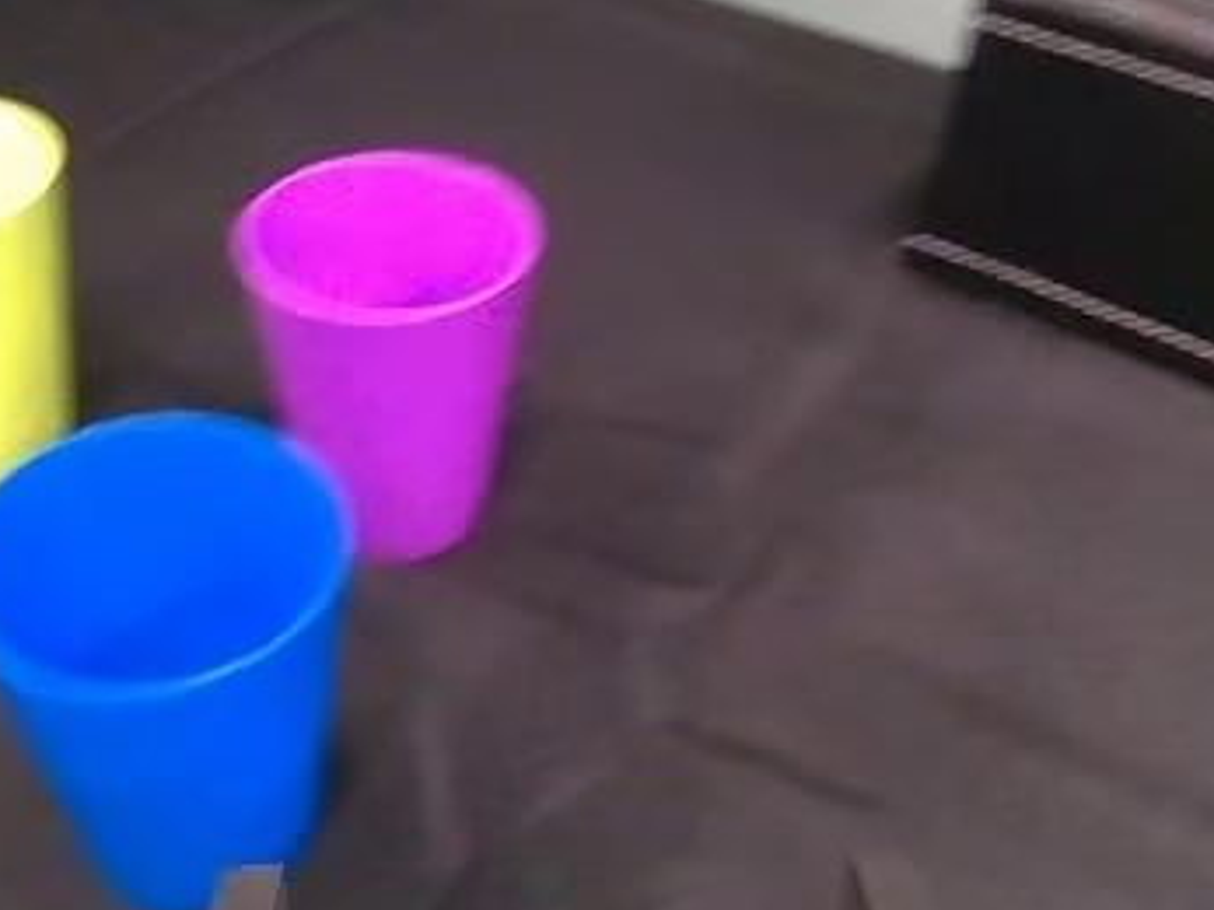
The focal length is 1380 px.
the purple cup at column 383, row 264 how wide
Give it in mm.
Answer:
It measures about 59 mm.
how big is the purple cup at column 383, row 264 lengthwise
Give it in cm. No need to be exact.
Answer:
Best guess, 9 cm.
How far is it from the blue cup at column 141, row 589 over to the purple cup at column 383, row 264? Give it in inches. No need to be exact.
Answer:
My estimate is 4 in.
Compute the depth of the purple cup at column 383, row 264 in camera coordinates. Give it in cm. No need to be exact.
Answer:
34 cm or so.
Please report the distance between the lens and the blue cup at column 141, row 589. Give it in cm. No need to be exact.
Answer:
Maybe 27 cm.
